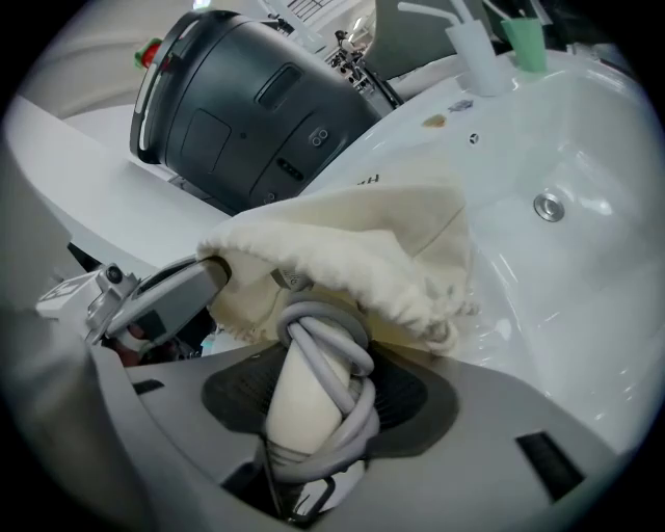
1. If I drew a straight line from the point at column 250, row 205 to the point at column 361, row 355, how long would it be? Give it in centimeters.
54.7 cm.
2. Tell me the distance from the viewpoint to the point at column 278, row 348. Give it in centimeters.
8.0 cm.
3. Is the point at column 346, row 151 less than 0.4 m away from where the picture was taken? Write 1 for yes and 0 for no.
1
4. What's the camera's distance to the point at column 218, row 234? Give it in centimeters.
9.1 cm.
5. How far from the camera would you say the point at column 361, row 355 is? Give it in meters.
0.070 m.
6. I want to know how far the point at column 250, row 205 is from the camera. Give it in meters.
0.473 m.
